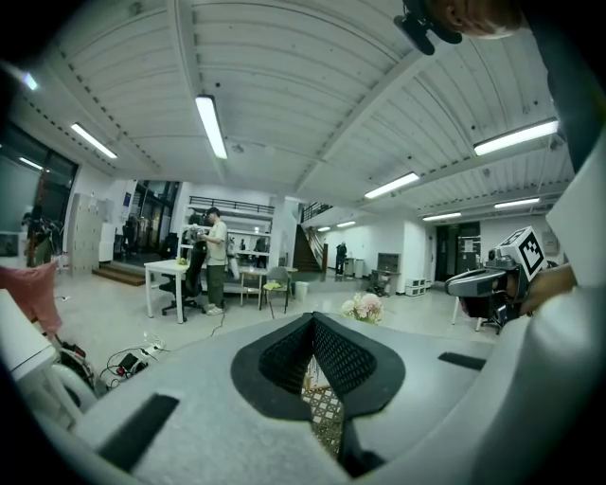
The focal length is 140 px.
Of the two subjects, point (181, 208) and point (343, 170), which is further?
point (181, 208)

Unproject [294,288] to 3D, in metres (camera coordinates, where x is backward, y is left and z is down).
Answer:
(-3.228, 0.311, 1.042)

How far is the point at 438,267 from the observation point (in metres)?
4.70

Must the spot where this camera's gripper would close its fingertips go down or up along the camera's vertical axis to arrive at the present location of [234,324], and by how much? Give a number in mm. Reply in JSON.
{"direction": "down", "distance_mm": 1093}

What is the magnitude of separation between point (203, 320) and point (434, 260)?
735.0 cm

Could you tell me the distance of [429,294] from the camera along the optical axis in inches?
152.12

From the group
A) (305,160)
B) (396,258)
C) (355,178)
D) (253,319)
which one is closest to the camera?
(253,319)

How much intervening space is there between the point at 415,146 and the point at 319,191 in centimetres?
263.6

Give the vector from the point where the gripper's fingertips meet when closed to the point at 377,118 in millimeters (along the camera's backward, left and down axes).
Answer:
(-1285, -879, -1662)

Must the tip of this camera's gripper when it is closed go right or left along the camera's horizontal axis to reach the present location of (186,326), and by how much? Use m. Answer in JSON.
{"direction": "left", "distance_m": 1.593}

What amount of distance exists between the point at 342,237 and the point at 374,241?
1.25 meters

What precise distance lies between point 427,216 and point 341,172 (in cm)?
345.2

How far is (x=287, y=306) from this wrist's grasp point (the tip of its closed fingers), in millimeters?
2854

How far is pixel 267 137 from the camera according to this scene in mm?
1958

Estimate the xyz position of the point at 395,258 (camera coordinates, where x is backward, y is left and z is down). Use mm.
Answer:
(-4107, -2732, 460)

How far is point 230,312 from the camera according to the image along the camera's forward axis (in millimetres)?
2083

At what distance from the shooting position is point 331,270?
5.61m

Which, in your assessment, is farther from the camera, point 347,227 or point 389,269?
point 347,227

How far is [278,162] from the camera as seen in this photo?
2679 mm

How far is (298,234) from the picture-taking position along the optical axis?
5.45 metres

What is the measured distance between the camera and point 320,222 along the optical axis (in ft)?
17.53

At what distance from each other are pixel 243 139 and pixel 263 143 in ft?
1.12

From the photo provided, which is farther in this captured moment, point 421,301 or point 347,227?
point 347,227

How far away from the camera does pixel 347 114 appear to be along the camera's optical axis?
1423mm

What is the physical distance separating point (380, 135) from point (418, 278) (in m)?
4.26

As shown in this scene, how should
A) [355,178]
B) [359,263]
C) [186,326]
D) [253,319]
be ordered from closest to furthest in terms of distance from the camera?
[186,326] < [253,319] < [355,178] < [359,263]

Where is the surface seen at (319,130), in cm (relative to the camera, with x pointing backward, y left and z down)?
(-176.8, -16.2, -165.2)
